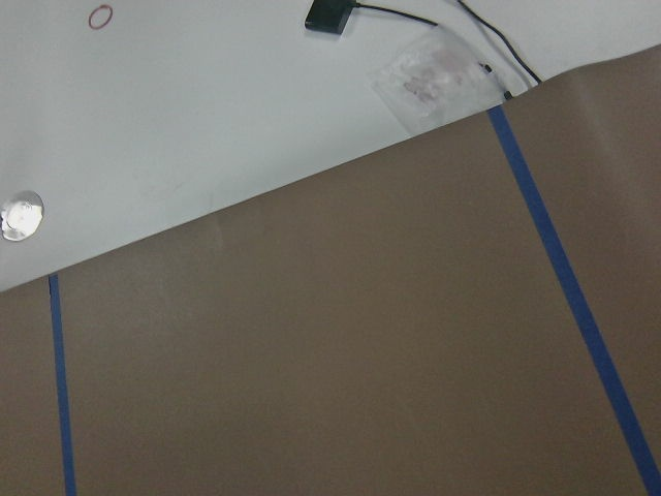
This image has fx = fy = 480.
I'm trying to figure out if the surface at (234, 343) or the surface at (604, 254) is closer to the camera. Which?
the surface at (604, 254)
The surface at (21, 20) and the surface at (116, 143): which is further from the camera?
the surface at (21, 20)
What's the z-distance of the surface at (43, 241) from the camera? [inches]
roughly 22.8 in
Guess how far the surface at (177, 370) is from the lens. [inches]
roughly 14.9 in
From this vantage point, how far off is the surface at (371, 181)? [inches]
roughly 14.5 in
